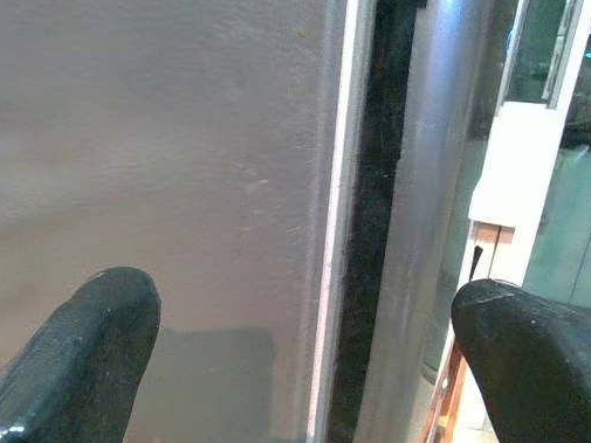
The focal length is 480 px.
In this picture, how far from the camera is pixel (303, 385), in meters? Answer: I'd say 0.184 m.
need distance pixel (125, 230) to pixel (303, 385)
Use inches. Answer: approx 3.8 in
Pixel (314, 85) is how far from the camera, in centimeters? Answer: 14.6 cm from the camera.
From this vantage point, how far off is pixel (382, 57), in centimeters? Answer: The depth is 13.8 cm.
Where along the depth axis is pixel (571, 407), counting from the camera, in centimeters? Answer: Roughly 6.7 cm from the viewpoint.
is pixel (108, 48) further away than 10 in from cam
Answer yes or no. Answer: no
